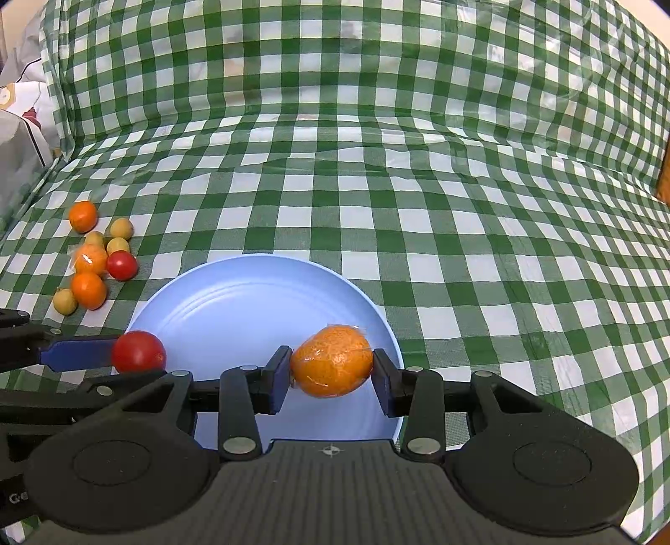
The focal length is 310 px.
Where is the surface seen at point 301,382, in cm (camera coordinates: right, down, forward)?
(-1.3, 4.4, 13.0)

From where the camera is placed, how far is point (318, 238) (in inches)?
11.63

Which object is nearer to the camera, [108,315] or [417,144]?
[108,315]

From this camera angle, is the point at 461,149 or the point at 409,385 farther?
the point at 461,149

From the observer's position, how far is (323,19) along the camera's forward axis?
36.1 cm

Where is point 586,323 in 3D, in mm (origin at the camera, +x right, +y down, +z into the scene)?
(263, 45, 243)

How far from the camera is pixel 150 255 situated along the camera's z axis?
28.2 centimetres

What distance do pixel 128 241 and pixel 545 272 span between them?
0.457 m

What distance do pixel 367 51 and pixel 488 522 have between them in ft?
1.765

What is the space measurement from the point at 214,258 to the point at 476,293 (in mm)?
245

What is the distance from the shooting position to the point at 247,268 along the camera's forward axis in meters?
0.248

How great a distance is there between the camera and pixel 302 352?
13.4cm

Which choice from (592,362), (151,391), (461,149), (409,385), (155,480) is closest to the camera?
(155,480)

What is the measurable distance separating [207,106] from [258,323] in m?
0.414

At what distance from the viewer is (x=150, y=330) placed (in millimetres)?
210

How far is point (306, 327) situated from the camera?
0.234 meters

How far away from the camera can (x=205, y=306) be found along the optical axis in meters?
0.239

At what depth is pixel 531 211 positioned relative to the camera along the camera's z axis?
348 millimetres

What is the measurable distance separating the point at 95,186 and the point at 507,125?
68.2cm

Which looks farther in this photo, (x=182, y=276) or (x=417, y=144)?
(x=417, y=144)

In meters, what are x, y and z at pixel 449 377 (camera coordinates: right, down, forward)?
(0.088, 0.073, 0.216)

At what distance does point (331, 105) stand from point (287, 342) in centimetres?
40.9

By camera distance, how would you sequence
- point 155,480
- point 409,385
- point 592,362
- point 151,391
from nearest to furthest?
point 155,480
point 151,391
point 409,385
point 592,362
